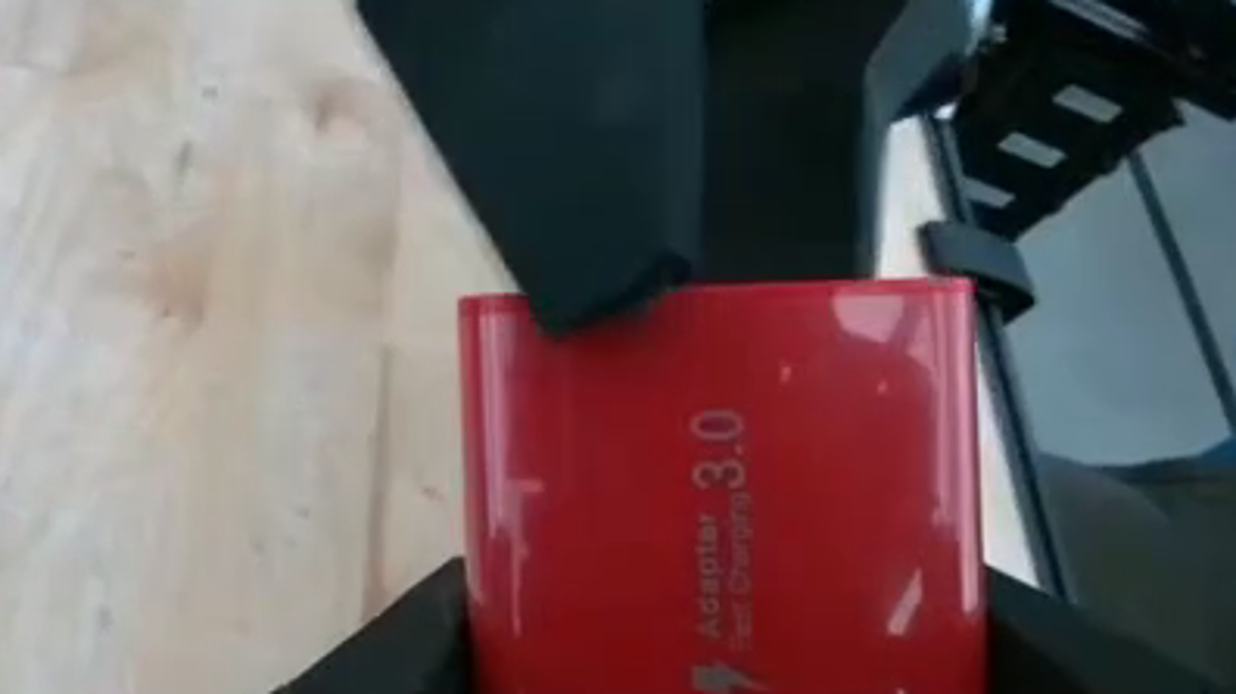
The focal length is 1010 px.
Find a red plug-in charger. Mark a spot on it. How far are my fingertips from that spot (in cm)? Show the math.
Where the fingertips would meet: pixel (705, 591), depth ≈ 11.0 cm
Red plug-in charger: pixel (723, 446), depth ≈ 8.4 cm
Ahead = object depth − fingertip depth = 8.4 − 11.0 = -2.6 cm
Right of the fingertips ≈ -0.1 cm
Down from the fingertips ≈ -1.6 cm
Distance = √(ahead² + right² + down²) = √((-2.6)² + (-0.1)² + (-1.6)²) = 3.1 cm
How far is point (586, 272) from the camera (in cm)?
8.0
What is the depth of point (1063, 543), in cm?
36.1
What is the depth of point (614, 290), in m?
0.079
